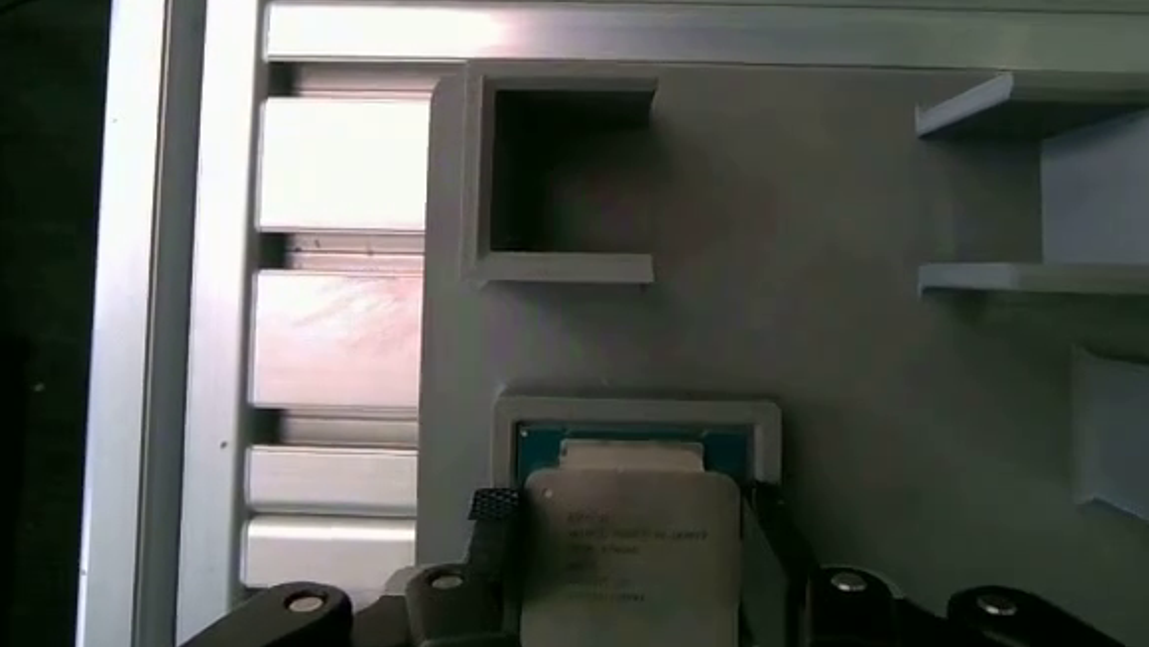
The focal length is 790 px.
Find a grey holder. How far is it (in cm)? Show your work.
Location: (1122, 161)
Endpoints: (1061, 293), (1064, 84)
Apparent size = sqrt((1064 - 1061)**2 + (293 - 84)**2) = 209 px
True size ~ 3.7 cm
Depth = focal length * true size / apparent size = 790 * 3.7 / 209 = 14.0 cm
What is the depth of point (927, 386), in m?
0.170
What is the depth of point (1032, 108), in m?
0.143
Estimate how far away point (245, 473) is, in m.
0.178
